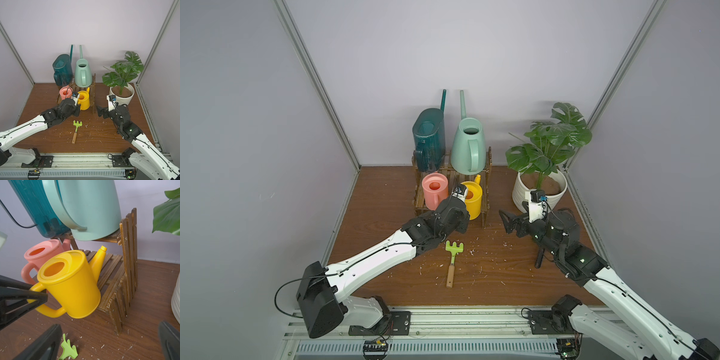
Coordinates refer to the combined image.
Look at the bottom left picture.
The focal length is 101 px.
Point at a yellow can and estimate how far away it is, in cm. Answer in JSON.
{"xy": [70, 283], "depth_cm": 18.2}
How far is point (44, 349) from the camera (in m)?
0.072
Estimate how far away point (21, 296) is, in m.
0.165
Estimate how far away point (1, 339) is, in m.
0.425
